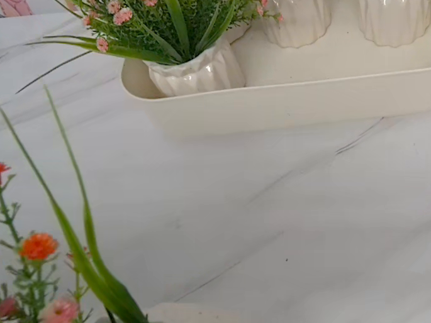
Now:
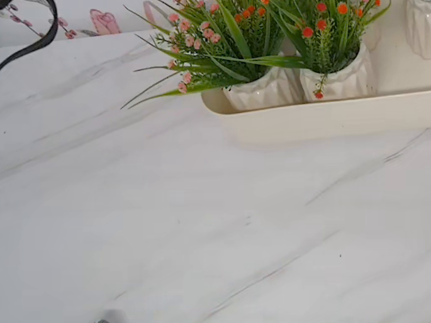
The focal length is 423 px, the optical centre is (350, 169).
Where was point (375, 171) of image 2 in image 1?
[326, 165]
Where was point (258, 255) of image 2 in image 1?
[191, 263]
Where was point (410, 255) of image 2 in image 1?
[366, 256]
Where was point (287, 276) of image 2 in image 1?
[224, 285]
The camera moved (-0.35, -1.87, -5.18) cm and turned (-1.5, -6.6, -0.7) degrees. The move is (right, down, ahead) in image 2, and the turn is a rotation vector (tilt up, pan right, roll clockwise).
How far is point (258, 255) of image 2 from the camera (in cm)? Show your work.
Same point in image 1: (191, 263)
Lens distortion: small, but non-square pixels can throw off triangulation
Depth ≈ 47.3 cm
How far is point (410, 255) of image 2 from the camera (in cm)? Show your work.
Same point in image 1: (366, 256)
Lens distortion: small, but non-square pixels can throw off triangulation
Depth ≈ 44.0 cm
